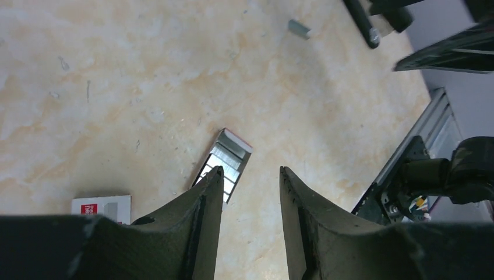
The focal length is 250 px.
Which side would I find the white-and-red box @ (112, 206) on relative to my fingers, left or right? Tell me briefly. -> To grasp the white-and-red box @ (112, 206), the jaws have to slide left.
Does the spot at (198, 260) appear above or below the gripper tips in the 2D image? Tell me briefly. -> In the 2D image, the spot at (198, 260) is below the gripper tips.
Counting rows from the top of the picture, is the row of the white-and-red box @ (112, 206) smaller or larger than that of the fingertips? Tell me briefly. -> The row number is larger for the white-and-red box @ (112, 206).
